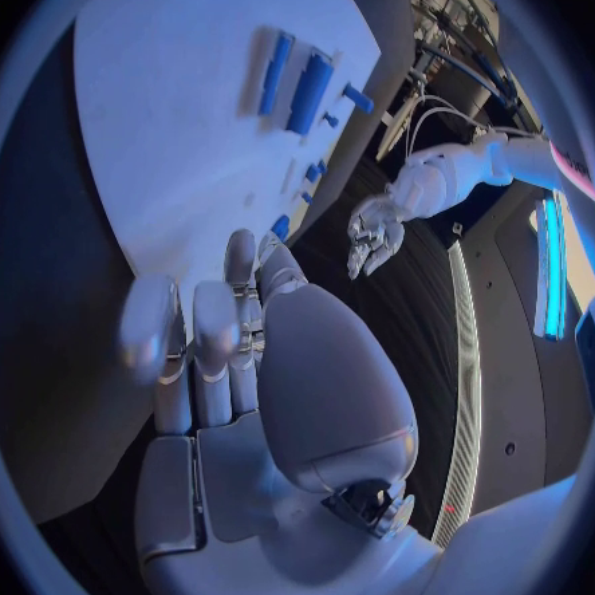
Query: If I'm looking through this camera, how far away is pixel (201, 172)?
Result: From the lens, pixel (201, 172) is about 113 mm away.
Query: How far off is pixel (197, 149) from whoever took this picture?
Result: From where the picture was taken, pixel (197, 149) is about 97 mm away.
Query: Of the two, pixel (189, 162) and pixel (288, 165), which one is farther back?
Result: Of pixel (189, 162) and pixel (288, 165), the more remote from the camera is pixel (288, 165).
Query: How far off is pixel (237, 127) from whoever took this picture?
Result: The depth of pixel (237, 127) is 114 mm.
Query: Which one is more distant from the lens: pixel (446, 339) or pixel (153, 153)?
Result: Of pixel (446, 339) and pixel (153, 153), the one farther from the camera is pixel (446, 339).
